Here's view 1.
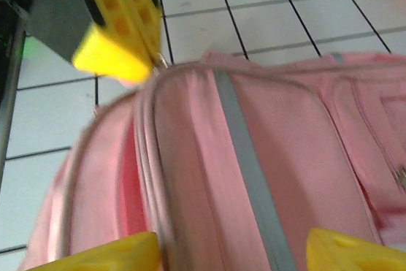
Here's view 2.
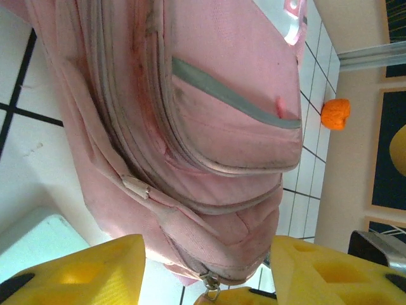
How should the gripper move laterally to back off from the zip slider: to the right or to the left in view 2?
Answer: right
